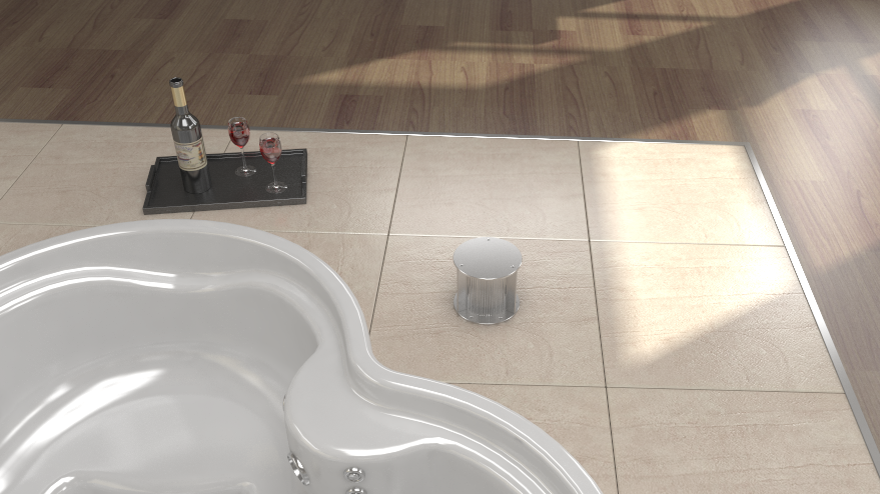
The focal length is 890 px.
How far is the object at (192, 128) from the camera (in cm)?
223.5
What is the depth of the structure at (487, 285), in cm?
196.8
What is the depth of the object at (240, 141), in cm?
234.8
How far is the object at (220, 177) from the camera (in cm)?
235.0
